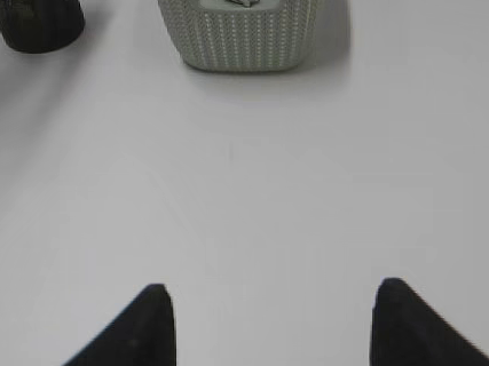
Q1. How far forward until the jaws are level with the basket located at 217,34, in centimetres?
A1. 38.6 cm

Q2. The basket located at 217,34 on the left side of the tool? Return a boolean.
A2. true

